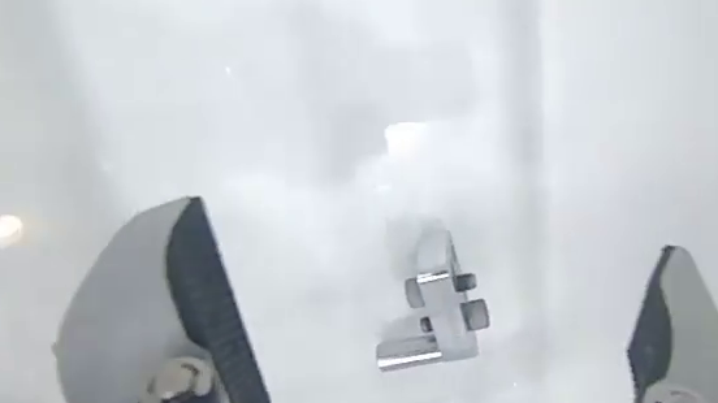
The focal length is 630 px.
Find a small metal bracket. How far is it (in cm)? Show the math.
Pixel: (446, 319)
Endpoints: (406, 298), (482, 328)
Apparent span = √((482 - 406)² + (328 - 298)²) = 82 px
Physical span ≈ 2.7 cm
Distance = focal length × physical span / apparent span = 630 × 2.7 / 82 = 20.7 cm
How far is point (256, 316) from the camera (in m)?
0.20
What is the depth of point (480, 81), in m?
0.19
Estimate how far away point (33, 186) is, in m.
0.17
